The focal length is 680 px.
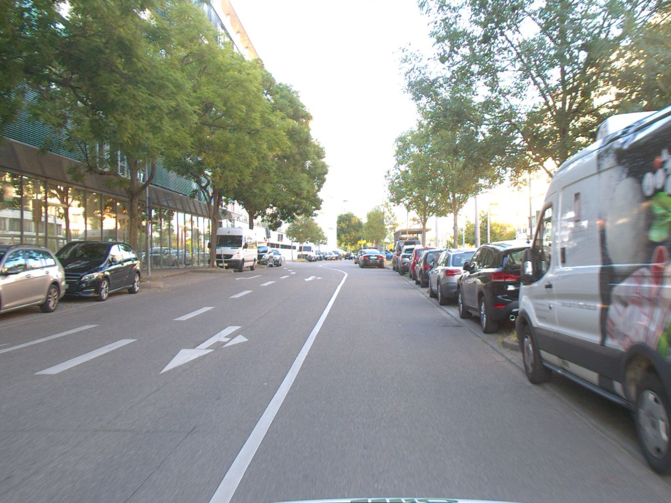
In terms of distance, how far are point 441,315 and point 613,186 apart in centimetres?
1089

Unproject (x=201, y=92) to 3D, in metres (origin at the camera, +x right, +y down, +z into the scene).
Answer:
(-4.03, -4.56, 20.55)

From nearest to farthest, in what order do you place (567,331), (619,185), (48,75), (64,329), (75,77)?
(619,185) → (567,331) → (64,329) → (48,75) → (75,77)

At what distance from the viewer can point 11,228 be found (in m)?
24.1

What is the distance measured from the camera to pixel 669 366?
4.38m

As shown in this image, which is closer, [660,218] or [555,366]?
[660,218]

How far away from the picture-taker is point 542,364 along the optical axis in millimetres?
7593

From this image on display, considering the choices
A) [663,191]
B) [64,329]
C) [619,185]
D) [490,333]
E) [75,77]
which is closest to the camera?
[663,191]

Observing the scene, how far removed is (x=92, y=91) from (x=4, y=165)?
937 centimetres

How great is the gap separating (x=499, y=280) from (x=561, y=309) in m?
5.20

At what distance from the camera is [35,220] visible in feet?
97.3

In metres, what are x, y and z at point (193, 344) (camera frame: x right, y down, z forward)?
(-2.25, 1.40, 10.90)

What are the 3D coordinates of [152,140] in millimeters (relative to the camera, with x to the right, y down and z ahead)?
(-4375, -2547, 16440)

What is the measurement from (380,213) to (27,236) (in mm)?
54286

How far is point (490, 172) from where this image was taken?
12.1m

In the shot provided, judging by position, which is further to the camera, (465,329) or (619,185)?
(465,329)

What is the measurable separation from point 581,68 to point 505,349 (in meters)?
4.24

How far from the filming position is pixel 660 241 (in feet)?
14.6

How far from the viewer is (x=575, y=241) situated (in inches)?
245

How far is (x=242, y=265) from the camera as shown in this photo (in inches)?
1564

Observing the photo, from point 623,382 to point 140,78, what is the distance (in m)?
10.6

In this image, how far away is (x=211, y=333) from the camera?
12241 millimetres

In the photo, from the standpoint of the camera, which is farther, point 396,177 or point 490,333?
point 396,177
